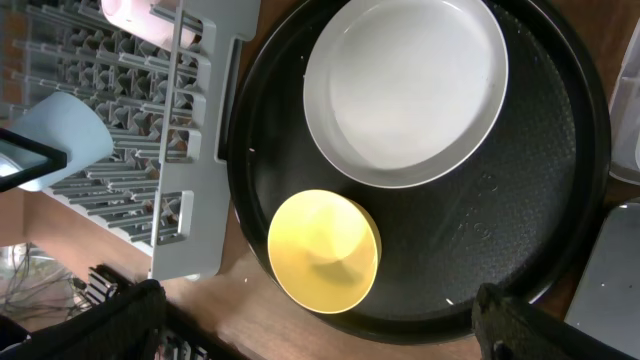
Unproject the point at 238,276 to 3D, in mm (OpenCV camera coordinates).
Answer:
(-106, 131, 436)

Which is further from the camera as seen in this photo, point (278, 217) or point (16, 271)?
point (16, 271)

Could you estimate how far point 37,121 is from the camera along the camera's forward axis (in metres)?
0.31

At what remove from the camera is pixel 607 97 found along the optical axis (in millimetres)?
235

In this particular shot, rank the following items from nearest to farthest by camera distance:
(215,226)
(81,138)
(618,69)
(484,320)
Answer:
(484,320) < (618,69) < (81,138) < (215,226)

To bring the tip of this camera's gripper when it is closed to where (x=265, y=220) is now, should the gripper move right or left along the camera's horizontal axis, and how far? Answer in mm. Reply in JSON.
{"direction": "left", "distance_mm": 64}

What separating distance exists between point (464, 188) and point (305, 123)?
18.0 centimetres

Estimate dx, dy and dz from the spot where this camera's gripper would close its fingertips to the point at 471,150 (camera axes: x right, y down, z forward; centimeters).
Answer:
(12.8, -5.9, 17.3)

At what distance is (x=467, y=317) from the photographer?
0.29 metres

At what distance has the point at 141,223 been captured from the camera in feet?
1.66

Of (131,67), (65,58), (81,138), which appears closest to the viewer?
(81,138)

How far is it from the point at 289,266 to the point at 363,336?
4.09 inches

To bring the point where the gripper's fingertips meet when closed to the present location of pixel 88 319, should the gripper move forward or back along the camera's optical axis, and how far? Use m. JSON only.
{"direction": "back", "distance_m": 0.027}

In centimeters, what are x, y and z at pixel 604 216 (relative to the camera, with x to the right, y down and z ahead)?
(21.5, 2.8, 24.1)

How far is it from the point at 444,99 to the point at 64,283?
2833mm

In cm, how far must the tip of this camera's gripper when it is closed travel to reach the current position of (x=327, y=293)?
25.3

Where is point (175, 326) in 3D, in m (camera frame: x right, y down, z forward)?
(-0.213, 0.221, 0.484)

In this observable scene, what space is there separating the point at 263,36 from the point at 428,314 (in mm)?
360

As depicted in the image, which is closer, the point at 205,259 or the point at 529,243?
the point at 529,243

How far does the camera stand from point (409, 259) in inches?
12.49

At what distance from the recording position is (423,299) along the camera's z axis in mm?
312

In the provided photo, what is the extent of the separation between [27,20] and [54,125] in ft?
1.34

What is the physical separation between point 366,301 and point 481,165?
17.8 cm

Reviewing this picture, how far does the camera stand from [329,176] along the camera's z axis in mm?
357

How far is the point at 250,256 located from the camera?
423mm

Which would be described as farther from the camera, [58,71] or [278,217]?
[58,71]

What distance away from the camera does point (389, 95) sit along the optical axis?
31.7cm
